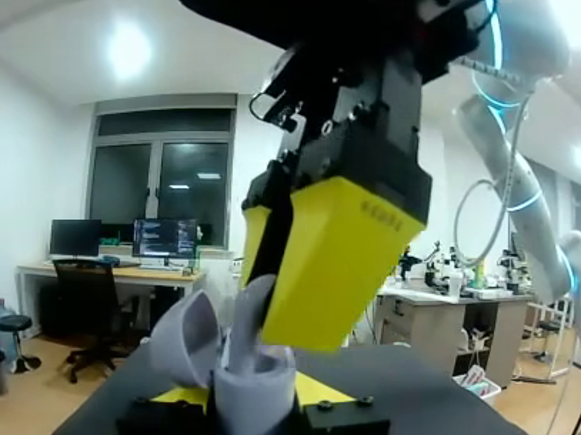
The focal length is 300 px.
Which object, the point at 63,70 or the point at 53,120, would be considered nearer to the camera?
the point at 63,70

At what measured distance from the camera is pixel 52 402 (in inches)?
42.94

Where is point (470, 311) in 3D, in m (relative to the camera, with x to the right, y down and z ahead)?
(1.204, 0.559, 1.651)

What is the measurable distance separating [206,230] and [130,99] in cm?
177.1

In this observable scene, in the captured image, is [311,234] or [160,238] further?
[160,238]

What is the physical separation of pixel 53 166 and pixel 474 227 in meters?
4.432

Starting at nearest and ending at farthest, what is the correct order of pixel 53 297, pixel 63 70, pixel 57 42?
1. pixel 57 42
2. pixel 63 70
3. pixel 53 297

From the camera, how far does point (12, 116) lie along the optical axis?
166.1 centimetres

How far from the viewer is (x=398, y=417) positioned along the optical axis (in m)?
0.367

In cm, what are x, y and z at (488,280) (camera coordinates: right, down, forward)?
(137.4, 36.5, 170.0)

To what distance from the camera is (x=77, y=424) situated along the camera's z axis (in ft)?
0.835

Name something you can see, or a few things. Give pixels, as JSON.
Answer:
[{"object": "pale case", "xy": [246, 411]}, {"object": "lid", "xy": [189, 340]}]

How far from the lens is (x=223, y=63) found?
7.621 ft

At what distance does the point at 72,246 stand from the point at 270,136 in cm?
222.3

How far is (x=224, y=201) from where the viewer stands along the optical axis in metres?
2.975

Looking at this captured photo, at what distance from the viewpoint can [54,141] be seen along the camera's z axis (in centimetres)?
236.4

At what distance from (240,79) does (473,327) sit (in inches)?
108.89

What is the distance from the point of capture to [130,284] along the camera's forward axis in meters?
2.157
